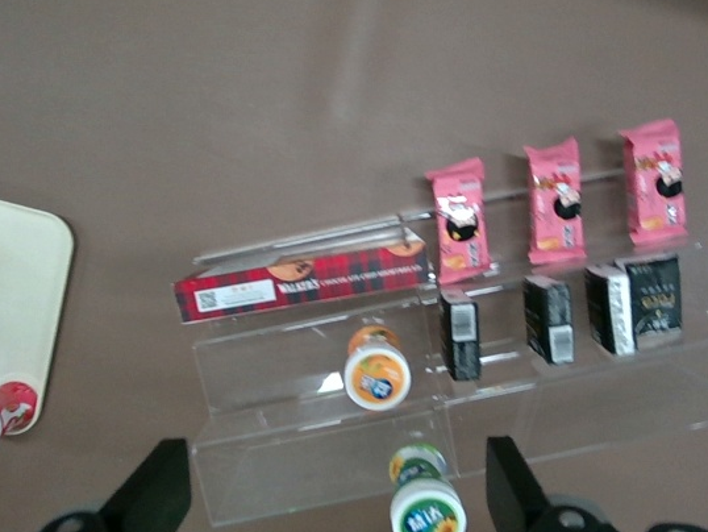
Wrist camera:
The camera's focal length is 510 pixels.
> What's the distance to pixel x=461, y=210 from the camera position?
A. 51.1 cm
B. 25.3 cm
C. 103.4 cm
A.
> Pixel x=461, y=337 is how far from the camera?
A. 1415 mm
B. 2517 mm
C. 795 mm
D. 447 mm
D.
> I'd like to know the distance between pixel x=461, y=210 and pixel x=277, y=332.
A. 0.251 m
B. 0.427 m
A.
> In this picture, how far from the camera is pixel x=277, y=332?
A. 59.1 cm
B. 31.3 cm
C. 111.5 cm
A.
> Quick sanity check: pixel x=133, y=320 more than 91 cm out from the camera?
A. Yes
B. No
B.
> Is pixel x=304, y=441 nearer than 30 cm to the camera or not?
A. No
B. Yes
A.
